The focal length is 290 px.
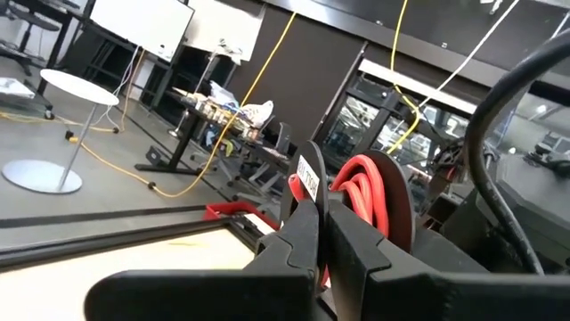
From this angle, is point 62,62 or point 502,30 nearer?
point 502,30

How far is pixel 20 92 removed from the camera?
251.9cm

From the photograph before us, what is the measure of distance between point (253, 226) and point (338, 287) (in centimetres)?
72.2

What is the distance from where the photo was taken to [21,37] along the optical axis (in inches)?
134.11

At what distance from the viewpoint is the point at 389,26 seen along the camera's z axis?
3.147m

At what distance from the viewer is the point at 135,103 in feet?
15.417

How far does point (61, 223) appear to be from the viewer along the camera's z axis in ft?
5.269

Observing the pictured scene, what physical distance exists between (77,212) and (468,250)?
2.128m

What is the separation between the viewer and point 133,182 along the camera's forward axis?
2439 mm

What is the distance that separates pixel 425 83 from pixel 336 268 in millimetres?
3323

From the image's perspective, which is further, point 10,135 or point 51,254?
point 10,135

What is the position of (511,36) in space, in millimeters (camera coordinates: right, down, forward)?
(2111, -1199, 2692)

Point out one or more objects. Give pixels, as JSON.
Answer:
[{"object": "coil", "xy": [372, 198]}]

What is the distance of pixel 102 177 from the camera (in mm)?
2259

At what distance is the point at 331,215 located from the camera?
8.8 cm

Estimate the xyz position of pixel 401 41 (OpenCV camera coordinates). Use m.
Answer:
(1.210, -1.299, 3.058)

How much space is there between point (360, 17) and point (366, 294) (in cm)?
370.9

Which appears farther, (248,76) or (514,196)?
(248,76)
